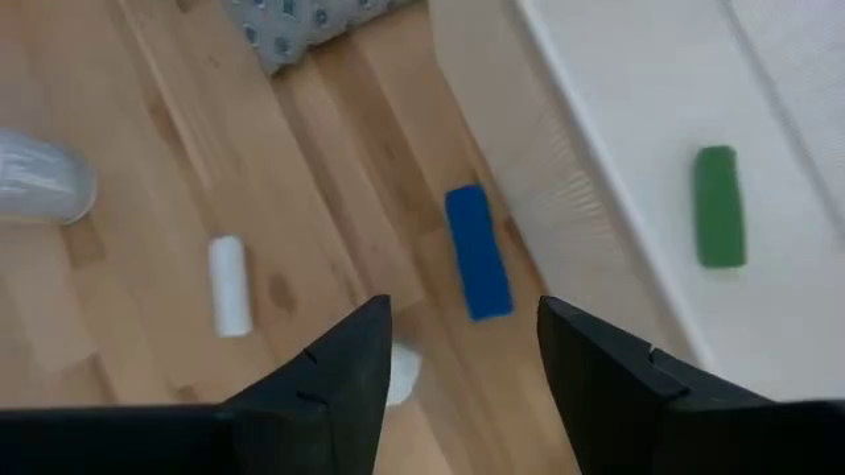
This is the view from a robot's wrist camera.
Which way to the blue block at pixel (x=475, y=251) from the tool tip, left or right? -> Right.
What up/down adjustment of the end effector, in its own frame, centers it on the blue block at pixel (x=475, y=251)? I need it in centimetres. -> Down: 7.4cm.
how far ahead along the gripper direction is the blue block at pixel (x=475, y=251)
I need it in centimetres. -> ~22.4cm.
